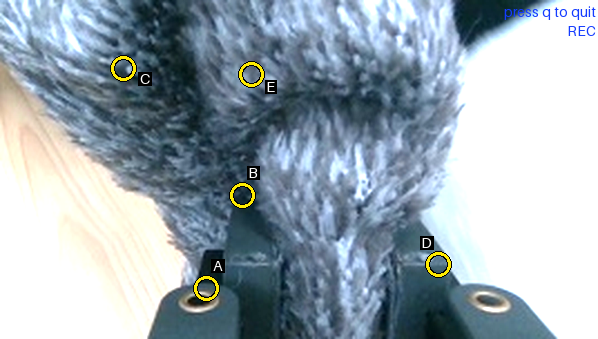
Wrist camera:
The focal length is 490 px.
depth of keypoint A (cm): 7
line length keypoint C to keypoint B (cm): 3
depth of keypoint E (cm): 8
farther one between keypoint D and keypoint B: keypoint B
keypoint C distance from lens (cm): 8
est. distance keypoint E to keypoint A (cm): 3
